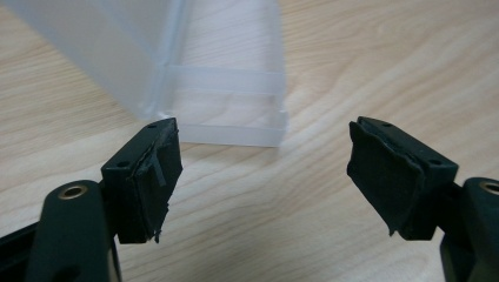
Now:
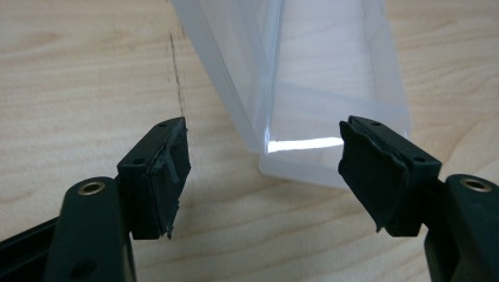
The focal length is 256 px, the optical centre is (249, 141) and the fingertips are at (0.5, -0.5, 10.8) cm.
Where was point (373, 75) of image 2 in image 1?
[266, 39]
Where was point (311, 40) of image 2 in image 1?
[214, 18]
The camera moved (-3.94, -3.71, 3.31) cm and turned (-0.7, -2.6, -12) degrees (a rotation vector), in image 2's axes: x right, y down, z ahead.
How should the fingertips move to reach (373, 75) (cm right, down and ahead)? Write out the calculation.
In image 1: (266, 39)
Lens distortion: small
Corrected for the turn = (266, 39) rotated by (0.7, 2.6, 12) degrees = (299, 42)
Shift in x = 299 - 373 = -74 px
Pixels from centre = 299 - 249 = 50 px
Depth = (focal length × move right - pixels from centre × move ahead) / shift = (256 × (-3.94) - 50 × 3.31) / (-74) = (-1008.64 - 165.5) / (-74) = -1174.14 / (-74) = 15.9 cm
Right of the camera = (x - centre x) × depth / focal length = (373 - 249) × 15.9 / 256 = 7.7 cm
Down from the camera = (y - centre y) × depth / focal length = (75 - 141) × 15.9 / 256 = -4.1 cm
Offset = (right, down, depth) - fingertips = (7.7, -4.1, 15.9) - (0.5, -0.5, 10.8) = (7.2, -3.6, 5.1) cm
Between the fingers? no
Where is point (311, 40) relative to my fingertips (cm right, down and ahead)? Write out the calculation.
In image 1: (214, 18)
Lens distortion: small
Corrected for the turn = (214, 18) rotated by (0.7, 2.6, 12) degrees = (252, 11)
Shift in x = 252 - 311 = -59 px
Pixels from centre = 252 - 249 = 3 px
Depth = (focal length × move right - pixels from centre × move ahead) / shift = (256 × (-3.94) - 3 × 3.31) / (-59) = (-1008.64 - 9.93) / (-59) = -1018.57 / (-59) = 17.3 cm
Right of the camera = (x - centre x) × depth / focal length = (311 - 249) × 17.3 / 256 = 4.2 cm
Down from the camera = (y - centre y) × depth / focal length = (40 - 141) × 17.3 / 256 = -6.8 cm
Offset = (right, down, depth) - fingertips = (4.2, -6.8, 17.3) - (0.5, -0.5, 10.8) = (3.7, -6.3, 6.5) cm
Between the fingers? no
